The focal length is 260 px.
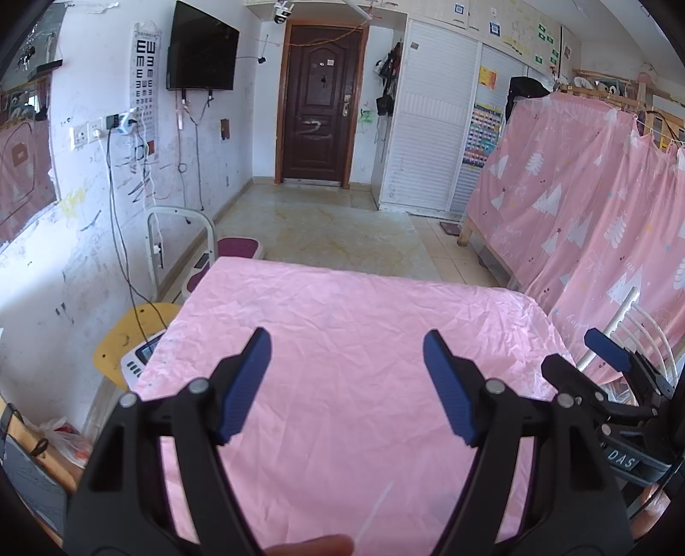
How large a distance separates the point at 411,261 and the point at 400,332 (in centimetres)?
163.8

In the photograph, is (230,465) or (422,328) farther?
(422,328)

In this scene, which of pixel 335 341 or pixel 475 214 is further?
pixel 475 214

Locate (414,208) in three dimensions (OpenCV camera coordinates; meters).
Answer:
(0.706, -0.641, 2.637)

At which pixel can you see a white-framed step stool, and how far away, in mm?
[240, 248], 1564 mm

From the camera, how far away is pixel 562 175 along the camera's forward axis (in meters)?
1.112

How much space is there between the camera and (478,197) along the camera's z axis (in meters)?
1.907

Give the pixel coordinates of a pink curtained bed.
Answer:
[578, 214]

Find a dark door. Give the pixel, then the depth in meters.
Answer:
[321, 103], 2.518 meters

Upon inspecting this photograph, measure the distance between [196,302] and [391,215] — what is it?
7.873 feet

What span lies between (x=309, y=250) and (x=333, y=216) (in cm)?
64.3

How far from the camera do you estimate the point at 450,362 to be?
0.087 meters

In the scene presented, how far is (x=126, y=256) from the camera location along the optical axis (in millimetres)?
858

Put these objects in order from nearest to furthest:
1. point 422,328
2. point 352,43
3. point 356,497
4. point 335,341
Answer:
point 356,497 → point 335,341 → point 422,328 → point 352,43

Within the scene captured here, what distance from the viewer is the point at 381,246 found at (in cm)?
203.7

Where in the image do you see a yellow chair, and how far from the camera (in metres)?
(129, 338), 0.571 metres

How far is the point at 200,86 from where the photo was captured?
46.36 inches

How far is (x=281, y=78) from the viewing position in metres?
2.248

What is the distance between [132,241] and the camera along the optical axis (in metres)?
0.950

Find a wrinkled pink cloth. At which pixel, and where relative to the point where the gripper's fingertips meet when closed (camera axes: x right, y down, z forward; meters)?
[343, 342], offset (-0.004, 0.054, 0.184)

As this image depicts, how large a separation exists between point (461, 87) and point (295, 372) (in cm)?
269.3

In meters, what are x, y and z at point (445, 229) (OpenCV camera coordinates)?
(0.974, -0.398, 2.438)
